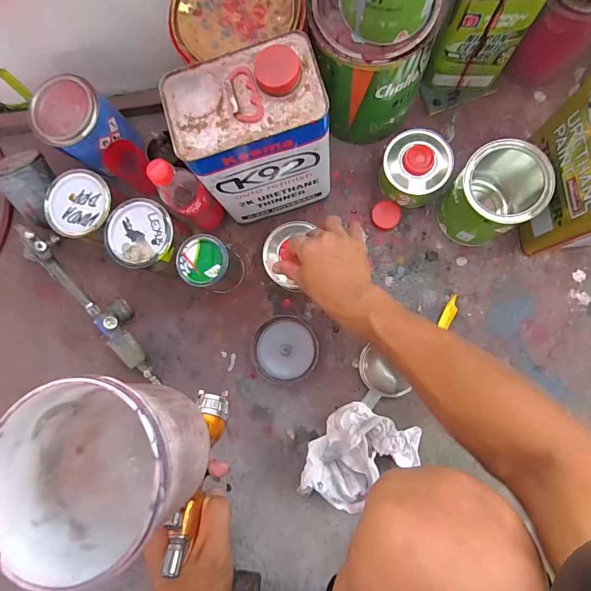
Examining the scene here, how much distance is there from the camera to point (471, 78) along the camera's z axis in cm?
60.4

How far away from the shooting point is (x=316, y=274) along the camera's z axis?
44.3 cm

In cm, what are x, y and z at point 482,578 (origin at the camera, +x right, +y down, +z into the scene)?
(9.6, 14.6, 19.4)

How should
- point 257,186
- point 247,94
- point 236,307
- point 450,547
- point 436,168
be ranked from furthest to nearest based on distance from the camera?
point 236,307 > point 436,168 > point 257,186 > point 247,94 > point 450,547

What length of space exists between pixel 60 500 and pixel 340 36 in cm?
54.3

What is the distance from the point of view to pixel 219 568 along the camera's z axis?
0.311 m

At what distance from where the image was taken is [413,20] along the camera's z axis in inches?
16.90

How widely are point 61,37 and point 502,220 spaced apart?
70.2 centimetres

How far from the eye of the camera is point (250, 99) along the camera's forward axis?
397 millimetres

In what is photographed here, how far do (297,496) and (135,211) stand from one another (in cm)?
49.7

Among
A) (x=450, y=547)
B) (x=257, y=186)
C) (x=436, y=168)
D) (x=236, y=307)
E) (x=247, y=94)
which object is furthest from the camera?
(x=236, y=307)

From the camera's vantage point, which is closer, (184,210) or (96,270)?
(184,210)

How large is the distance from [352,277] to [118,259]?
1.109 feet

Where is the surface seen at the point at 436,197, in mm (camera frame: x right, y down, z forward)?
(227, -158, 607)

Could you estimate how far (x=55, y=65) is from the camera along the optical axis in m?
0.609

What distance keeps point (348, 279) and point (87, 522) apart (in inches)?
12.55

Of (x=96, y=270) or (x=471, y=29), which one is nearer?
(x=471, y=29)

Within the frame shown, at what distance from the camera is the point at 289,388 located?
60.1 centimetres

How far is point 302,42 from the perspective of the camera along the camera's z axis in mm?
397

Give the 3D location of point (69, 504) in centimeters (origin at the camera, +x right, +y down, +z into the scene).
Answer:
(-14.3, 13.2, 23.7)

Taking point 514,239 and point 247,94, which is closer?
point 247,94

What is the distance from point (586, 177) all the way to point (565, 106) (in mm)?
98

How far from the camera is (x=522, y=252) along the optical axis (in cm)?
59.3
